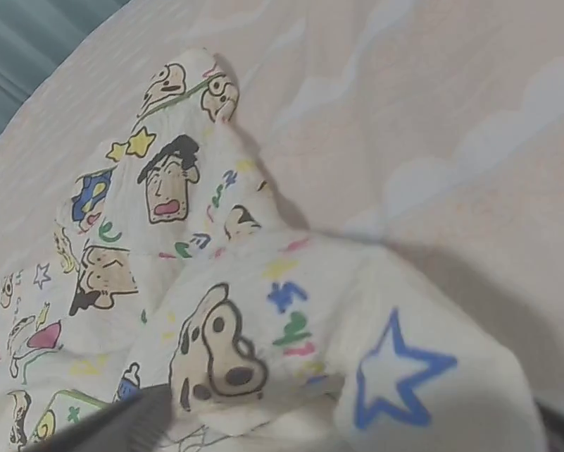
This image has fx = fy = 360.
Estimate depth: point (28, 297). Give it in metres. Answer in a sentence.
The estimated depth of point (28, 297) from the camera is 0.285 m.
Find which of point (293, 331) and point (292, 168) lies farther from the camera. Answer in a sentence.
Comparing how far point (293, 331) and point (292, 168) are from the camera, the farther is point (292, 168).
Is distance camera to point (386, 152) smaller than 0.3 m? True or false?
true
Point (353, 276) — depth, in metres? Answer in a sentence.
Point (353, 276) sits 0.095 m from the camera.
